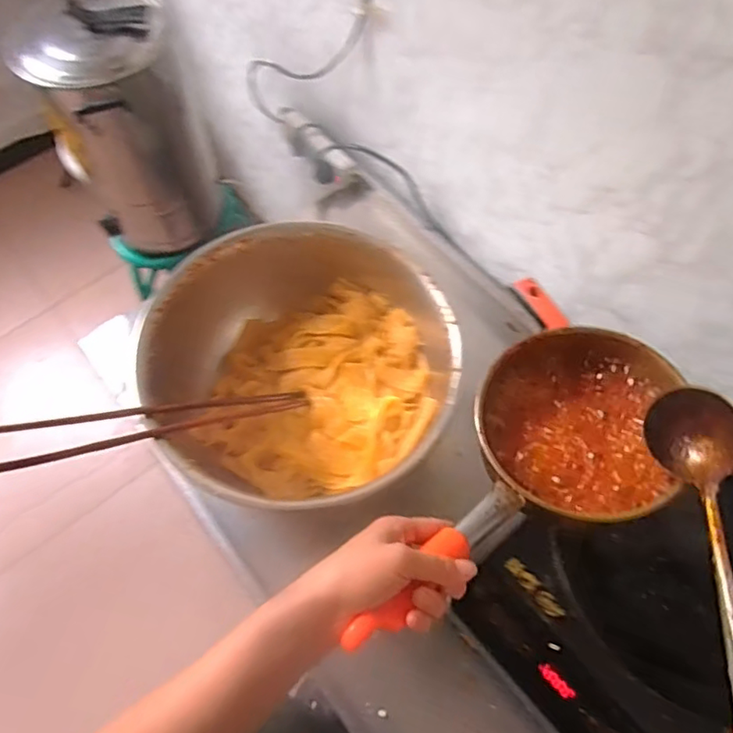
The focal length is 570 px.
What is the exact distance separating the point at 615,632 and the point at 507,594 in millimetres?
118

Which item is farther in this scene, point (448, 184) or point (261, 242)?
point (448, 184)

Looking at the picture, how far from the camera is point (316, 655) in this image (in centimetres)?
34.7

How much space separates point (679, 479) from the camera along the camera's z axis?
462 millimetres

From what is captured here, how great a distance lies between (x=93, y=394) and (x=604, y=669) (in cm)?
143.9

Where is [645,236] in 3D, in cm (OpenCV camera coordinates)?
(31.6, -14.7, 67.4)

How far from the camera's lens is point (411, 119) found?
88.7 cm

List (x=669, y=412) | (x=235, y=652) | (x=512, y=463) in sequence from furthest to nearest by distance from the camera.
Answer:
(x=512, y=463)
(x=669, y=412)
(x=235, y=652)

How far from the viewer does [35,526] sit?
1413 millimetres

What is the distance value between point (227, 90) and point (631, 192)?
3.315 feet

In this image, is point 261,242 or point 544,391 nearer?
point 544,391

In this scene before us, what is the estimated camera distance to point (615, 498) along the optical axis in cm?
48.6

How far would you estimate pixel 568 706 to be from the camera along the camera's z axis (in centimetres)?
62.7

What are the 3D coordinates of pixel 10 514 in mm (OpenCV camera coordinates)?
(-904, 374, 1391)

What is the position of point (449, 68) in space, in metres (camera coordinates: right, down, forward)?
(0.105, -0.384, 0.752)

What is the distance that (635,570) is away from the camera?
65.1 cm

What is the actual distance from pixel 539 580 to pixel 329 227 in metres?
0.521

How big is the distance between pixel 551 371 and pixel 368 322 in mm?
338

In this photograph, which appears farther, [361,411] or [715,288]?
[361,411]

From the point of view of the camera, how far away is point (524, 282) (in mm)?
741

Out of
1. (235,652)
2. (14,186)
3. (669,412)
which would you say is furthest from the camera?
(14,186)

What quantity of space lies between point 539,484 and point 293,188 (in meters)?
1.151

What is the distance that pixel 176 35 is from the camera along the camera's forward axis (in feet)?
4.176
